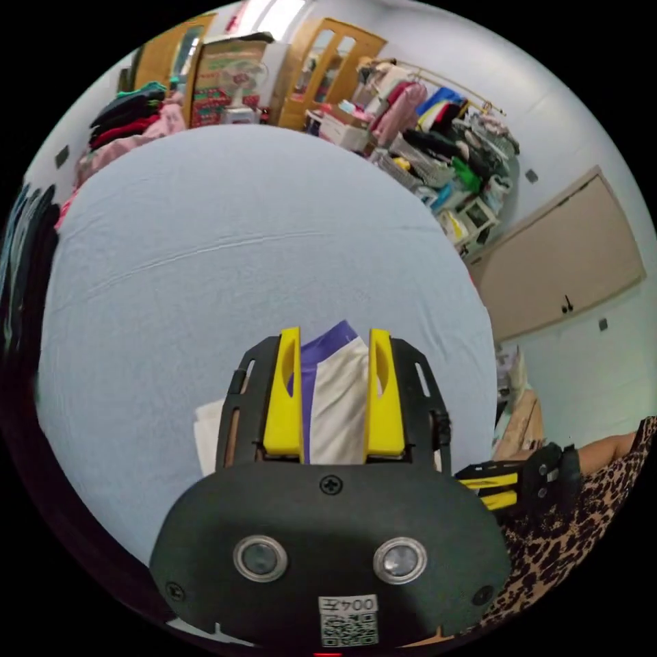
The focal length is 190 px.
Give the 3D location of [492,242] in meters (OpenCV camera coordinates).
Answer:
(1.634, -0.932, 1.408)

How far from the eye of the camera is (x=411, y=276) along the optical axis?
1.062 ft

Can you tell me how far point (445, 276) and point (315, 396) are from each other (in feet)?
1.225

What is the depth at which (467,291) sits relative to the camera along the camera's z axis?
39.7cm

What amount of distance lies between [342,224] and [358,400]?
28.1cm

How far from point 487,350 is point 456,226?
1.434m

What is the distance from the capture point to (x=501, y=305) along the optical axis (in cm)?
161.3

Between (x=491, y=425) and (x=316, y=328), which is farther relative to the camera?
(x=491, y=425)

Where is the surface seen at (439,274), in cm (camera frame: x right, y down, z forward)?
(23.2, -12.8, 36.3)

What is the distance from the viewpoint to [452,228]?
1272 millimetres

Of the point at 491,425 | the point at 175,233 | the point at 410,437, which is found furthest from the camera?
the point at 491,425

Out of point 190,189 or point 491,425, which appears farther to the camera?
point 491,425

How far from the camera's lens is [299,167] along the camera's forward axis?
1.055 ft

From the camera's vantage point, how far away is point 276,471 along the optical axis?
48mm

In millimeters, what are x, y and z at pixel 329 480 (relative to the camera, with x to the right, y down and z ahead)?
(-1, 43, 48)

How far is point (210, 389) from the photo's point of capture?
0.170m

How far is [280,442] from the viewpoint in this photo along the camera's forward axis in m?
0.062

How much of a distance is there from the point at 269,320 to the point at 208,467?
17.2 centimetres

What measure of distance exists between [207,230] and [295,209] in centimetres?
14.5

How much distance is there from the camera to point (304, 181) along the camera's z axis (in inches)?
12.15

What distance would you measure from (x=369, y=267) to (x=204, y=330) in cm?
24.6

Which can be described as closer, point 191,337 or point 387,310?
point 191,337

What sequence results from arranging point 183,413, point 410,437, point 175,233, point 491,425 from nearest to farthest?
point 410,437
point 183,413
point 175,233
point 491,425
